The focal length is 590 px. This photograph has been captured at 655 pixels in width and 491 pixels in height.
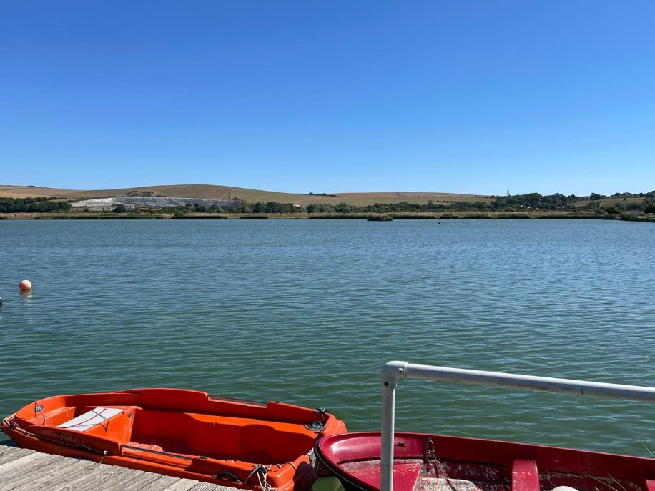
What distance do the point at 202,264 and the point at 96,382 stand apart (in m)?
23.4

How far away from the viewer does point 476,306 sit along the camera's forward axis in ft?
69.1

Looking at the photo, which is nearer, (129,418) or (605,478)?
(605,478)

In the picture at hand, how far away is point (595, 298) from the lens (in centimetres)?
2343

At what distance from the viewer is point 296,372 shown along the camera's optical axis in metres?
13.2

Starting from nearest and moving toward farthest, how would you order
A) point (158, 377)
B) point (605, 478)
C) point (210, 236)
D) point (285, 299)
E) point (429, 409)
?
point (605, 478), point (429, 409), point (158, 377), point (285, 299), point (210, 236)

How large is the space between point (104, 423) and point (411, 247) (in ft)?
149

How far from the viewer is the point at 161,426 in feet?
28.1

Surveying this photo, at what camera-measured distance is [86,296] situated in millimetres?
23600

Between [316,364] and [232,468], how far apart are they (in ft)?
24.3

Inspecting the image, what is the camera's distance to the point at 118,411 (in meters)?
8.51

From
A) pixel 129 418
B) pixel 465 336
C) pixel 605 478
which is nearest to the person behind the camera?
pixel 605 478

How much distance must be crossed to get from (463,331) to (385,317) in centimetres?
290

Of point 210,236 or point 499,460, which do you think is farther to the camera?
point 210,236

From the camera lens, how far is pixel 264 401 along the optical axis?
11552mm

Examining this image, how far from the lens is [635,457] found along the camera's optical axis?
6.21 metres

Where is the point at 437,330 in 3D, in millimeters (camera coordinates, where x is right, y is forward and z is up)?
(3240, 17201, -2502)

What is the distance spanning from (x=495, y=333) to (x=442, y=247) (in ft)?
118

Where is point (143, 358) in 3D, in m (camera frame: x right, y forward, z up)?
(-4.53, 14.46, -2.79)

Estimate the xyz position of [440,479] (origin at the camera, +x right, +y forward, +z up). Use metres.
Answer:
(1.26, 6.51, -2.61)

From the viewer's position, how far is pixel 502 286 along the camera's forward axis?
26.5 metres

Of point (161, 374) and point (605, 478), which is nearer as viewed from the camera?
point (605, 478)

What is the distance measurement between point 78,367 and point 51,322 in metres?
5.84
